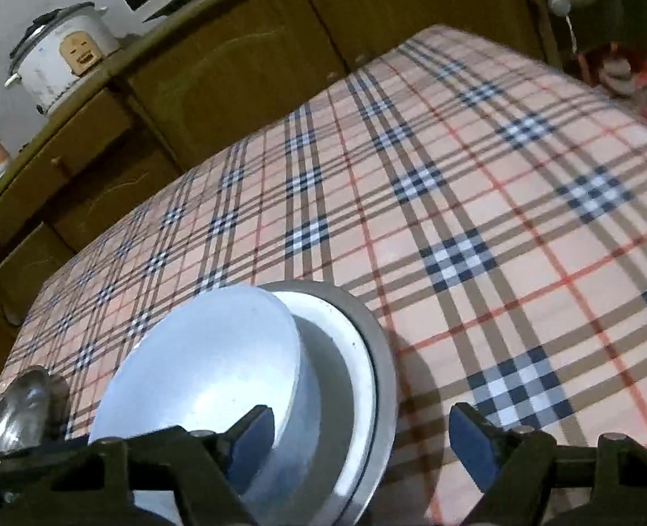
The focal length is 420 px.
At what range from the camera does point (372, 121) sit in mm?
465

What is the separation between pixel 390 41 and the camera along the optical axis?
687 millimetres

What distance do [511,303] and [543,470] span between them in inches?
6.13

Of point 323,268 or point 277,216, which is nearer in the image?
point 323,268

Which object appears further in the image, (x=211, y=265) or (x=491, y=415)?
(x=211, y=265)

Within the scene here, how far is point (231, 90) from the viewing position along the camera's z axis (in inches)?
29.21

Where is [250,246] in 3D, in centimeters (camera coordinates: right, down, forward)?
(-6.9, -1.6, 39.2)

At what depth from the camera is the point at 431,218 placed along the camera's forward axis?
291 mm

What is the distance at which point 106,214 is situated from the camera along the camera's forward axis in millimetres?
892

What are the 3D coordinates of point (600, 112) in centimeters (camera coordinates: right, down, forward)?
(21.8, -12.9, 27.2)

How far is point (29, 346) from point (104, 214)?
40.7 cm

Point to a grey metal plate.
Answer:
[383,383]

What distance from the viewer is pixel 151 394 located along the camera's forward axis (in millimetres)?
175

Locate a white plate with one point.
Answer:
(352,361)

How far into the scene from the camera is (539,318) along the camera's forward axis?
0.637 ft

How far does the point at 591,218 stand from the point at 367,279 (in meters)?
0.150

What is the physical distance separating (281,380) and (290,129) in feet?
1.485

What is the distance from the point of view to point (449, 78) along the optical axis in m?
0.448

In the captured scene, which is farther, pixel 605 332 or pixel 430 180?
pixel 430 180
